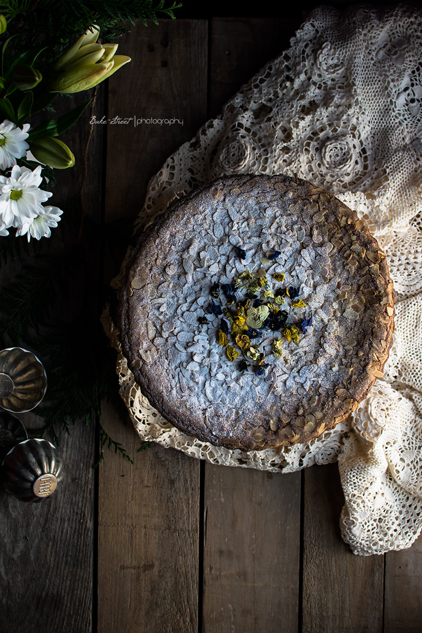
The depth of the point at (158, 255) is 66.1 cm.
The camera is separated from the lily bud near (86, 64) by 53.0 cm.
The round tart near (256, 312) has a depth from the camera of 64.3 cm.
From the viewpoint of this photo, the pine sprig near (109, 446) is 76.5 cm away.
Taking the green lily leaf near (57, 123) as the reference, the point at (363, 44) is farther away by 14.4 cm.
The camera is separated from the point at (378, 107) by 71.7 cm.
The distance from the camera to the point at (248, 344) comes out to 64.8 cm.
